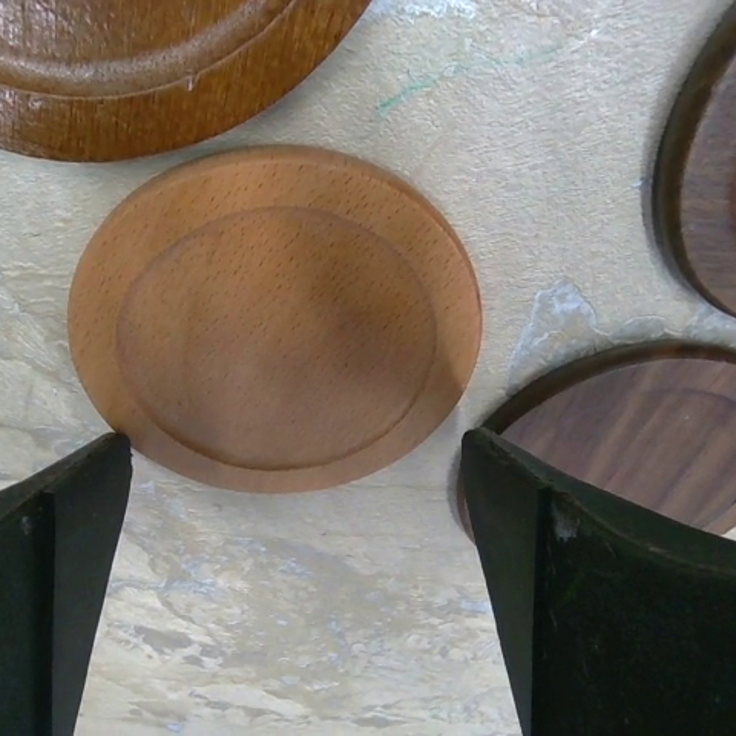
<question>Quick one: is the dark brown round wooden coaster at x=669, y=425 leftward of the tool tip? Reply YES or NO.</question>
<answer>NO</answer>
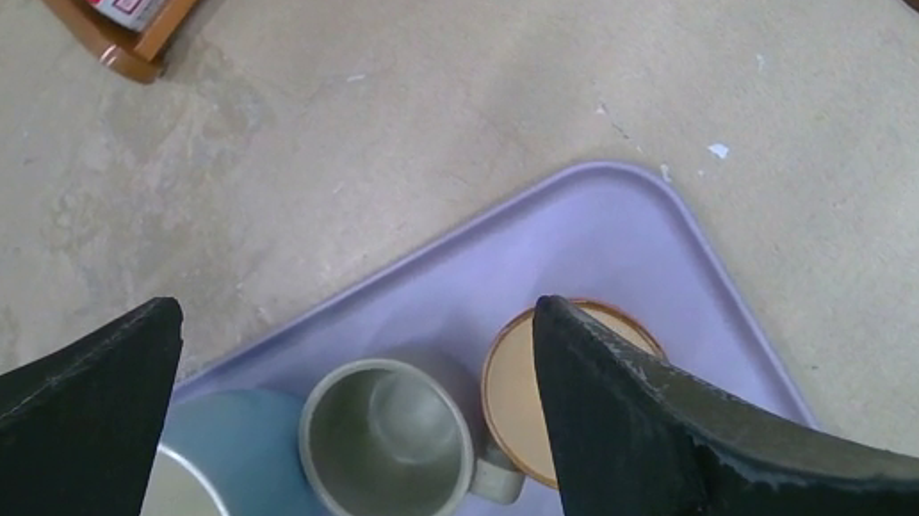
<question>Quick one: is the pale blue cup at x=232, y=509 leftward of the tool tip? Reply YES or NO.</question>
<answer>YES</answer>
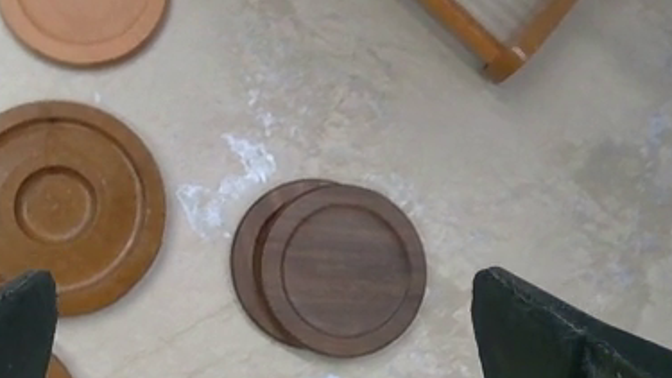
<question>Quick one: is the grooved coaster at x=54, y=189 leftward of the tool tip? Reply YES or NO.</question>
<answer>YES</answer>
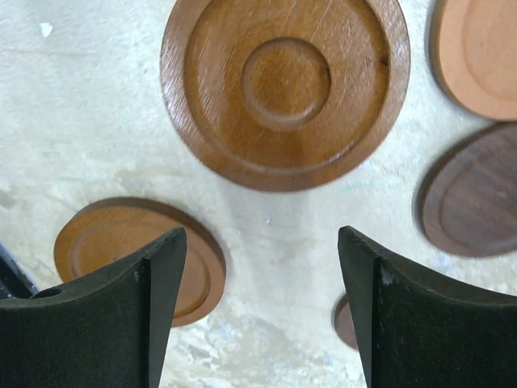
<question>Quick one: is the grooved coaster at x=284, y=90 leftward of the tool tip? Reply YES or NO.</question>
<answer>NO</answer>
